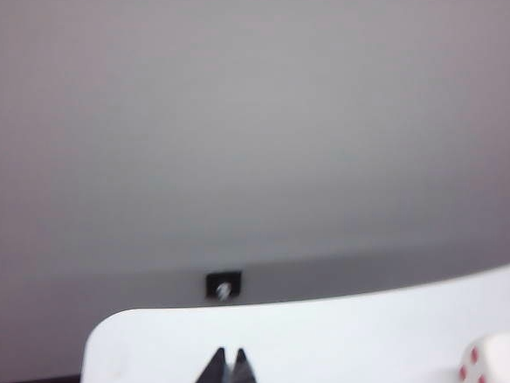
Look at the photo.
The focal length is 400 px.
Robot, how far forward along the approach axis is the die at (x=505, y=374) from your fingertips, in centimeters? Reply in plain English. Only counting the approach direction, the die at (x=505, y=374) is forward of the fingertip plane by 18.4 centimetres.
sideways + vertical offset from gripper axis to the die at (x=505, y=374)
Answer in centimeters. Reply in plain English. In the gripper frame, pointing the fingers straight at the die at (x=505, y=374) calls for a shift of 22.8 centimetres right and 23.8 centimetres down.
